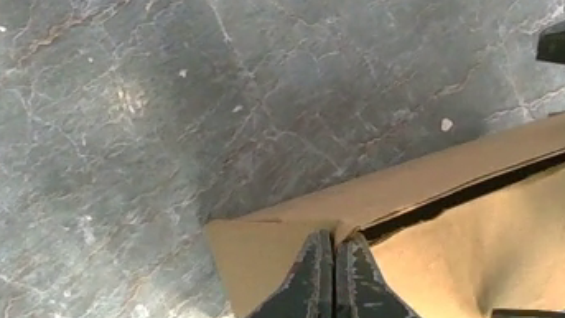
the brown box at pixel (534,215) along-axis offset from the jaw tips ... 3 centimeters
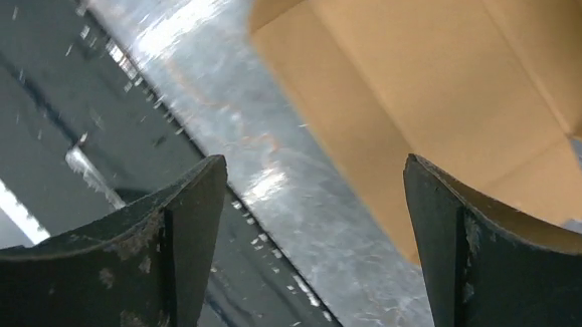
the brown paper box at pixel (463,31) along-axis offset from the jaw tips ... 12 centimeters
